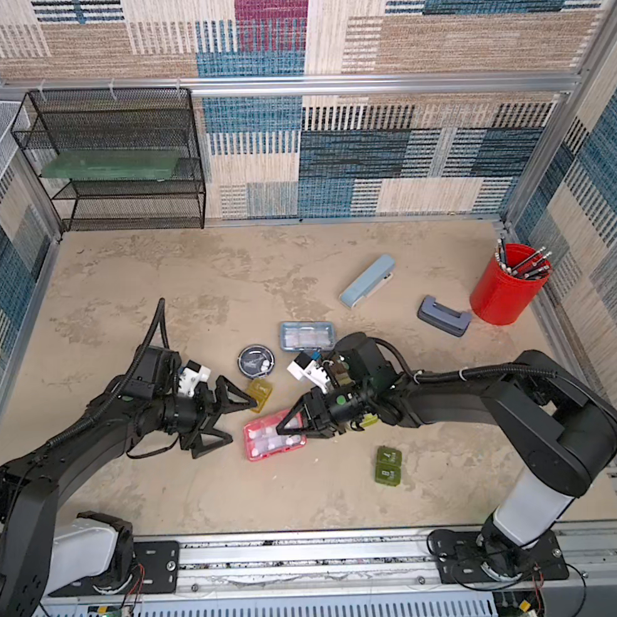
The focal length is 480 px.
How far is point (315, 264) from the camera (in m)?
1.153
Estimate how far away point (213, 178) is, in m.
1.170
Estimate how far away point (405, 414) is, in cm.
68.7
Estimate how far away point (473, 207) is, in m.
1.265
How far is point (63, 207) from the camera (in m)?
1.221
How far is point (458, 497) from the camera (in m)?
0.817
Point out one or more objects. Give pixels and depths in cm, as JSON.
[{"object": "small green two-compartment pillbox", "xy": [387, 471], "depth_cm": 82.1}, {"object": "round dark blue pillbox", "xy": [255, 361], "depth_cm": 97.2}, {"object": "black wire mesh shelf", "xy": [120, 159], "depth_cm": 110.0}, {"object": "red pen cup", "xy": [514, 279], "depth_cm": 91.7}]
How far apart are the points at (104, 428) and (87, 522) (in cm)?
16.1
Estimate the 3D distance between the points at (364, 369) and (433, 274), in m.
0.464
